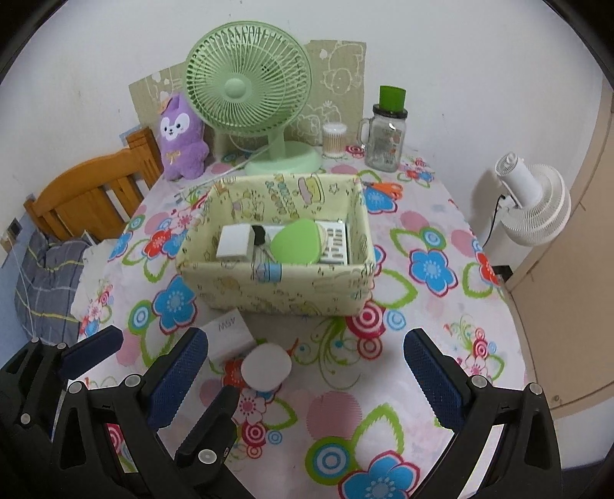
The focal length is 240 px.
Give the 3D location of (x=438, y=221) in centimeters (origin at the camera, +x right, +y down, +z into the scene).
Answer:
(23.9, -7.4, 37.3)

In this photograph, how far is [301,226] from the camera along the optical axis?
1.030 ft

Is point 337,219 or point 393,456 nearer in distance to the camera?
point 393,456

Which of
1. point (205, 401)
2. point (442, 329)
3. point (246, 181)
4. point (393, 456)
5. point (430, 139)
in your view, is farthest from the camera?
point (430, 139)

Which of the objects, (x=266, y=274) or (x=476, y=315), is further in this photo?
(x=476, y=315)

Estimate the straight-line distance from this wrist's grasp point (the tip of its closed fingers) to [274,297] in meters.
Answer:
0.117

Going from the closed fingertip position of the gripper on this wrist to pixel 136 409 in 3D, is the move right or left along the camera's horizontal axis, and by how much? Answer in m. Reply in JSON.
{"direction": "left", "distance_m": 0.054}

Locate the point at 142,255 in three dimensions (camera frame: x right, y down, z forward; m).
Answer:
(-0.301, -0.013, 0.362)

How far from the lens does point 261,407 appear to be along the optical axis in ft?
0.712

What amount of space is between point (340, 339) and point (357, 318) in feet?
0.113

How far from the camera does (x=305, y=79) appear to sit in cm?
27.3

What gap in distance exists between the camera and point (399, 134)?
39.7cm

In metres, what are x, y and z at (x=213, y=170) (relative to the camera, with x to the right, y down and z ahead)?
(-0.228, -0.229, 0.521)

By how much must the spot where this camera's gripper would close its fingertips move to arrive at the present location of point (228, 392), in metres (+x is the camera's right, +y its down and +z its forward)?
(-0.038, 0.026, -0.032)

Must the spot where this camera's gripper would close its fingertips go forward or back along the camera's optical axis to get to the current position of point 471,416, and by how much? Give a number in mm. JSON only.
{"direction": "back", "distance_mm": 83}

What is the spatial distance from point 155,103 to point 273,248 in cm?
54.2

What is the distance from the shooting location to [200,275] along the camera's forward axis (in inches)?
8.33

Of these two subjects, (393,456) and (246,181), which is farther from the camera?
(246,181)

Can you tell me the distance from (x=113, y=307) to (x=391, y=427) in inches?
17.25

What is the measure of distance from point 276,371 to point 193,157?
1.609 ft

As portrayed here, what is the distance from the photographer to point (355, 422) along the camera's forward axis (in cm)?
20.2

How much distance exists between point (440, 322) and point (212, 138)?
0.647 metres

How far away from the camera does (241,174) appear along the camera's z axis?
494 mm

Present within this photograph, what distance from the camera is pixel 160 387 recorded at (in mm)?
63

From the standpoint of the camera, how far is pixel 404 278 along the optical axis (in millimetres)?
306

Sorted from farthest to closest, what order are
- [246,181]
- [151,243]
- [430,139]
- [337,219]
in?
1. [430,139]
2. [151,243]
3. [337,219]
4. [246,181]

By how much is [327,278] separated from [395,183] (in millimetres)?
339
